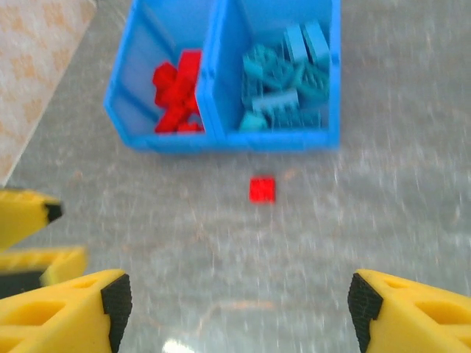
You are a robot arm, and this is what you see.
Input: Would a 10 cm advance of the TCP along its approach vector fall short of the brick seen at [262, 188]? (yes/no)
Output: yes
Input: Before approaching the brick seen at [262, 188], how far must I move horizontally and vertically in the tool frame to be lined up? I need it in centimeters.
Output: 3.1 cm to the right; 11.1 cm down.
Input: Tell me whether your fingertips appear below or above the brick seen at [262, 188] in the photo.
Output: Below.
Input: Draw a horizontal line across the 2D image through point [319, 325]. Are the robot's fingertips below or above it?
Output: Above.
